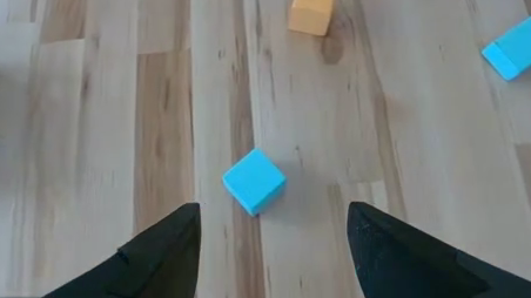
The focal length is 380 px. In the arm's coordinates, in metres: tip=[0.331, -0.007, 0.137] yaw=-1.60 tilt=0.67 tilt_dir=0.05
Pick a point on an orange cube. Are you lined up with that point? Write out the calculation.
Orange cube: pixel (313, 1)
Going straight down, the gripper lands at: (276, 257)
Offset right in the image ≈ 0.031 m
Offset up in the image ≈ 0.175 m
Image right, in the arm's axes = (cos(yaw), sin(yaw)) = (cos(-1.60), sin(-1.60)) = (-0.029, -1.000)
Image up, in the arm's axes = (-sin(yaw), cos(yaw)) = (1.000, -0.029)
Move = offset right · image right + offset up · image up = 0.031 · (-0.029, -1.000) + 0.175 · (1.000, -0.029) = (0.174, -0.036) m
New position = tip + move = (0.331, -0.007) + (0.174, -0.036) = (0.505, -0.043) m
Length of the move = √(0.174² + (-0.036)²) = 0.178 m
Lined up (within 0.02 m)? 0.178 ≥ 0.02, so no
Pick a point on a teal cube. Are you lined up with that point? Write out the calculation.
Teal cube: pixel (254, 182)
Going straight down, the gripper lands at: (276, 257)
Offset right in the image ≈ -0.012 m
Offset up in the image ≈ 0.044 m
Image right, in the arm's axes = (cos(yaw), sin(yaw)) = (cos(-1.60), sin(-1.60)) = (-0.029, -1.000)
Image up, in the arm's axes = (-sin(yaw), cos(yaw)) = (1.000, -0.029)
Move = offset right · image right + offset up · image up = -0.012 · (-0.029, -1.000) + 0.044 · (1.000, -0.029) = (0.044, 0.011) m
New position = tip + move = (0.331, -0.007) + (0.044, 0.011) = (0.375, 0.004) m
Length of the move = √(0.044² + 0.011²) = 0.045 m
Lined up (within 0.02 m)? 0.045 ≥ 0.02, so no
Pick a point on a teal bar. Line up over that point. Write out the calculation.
Teal bar: pixel (530, 42)
Going straight down, the gripper lands at: (276, 257)
Offset right in the image ≈ 0.186 m
Offset up in the image ≈ 0.146 m
Image right, in the arm's axes = (cos(yaw), sin(yaw)) = (cos(-1.60), sin(-1.60)) = (-0.029, -1.000)
Image up, in the arm's axes = (-sin(yaw), cos(yaw)) = (1.000, -0.029)
Move = offset right · image right + offset up · image up = 0.186 · (-0.029, -1.000) + 0.146 · (1.000, -0.029) = (0.141, -0.190) m
New position = tip + move = (0.331, -0.007) + (0.141, -0.190) = (0.472, -0.197) m
Length of the move = √(0.141² + (-0.190)²) = 0.237 m
Lined up to begin with (within 0.02 m)? 0.237 ≥ 0.02, so no
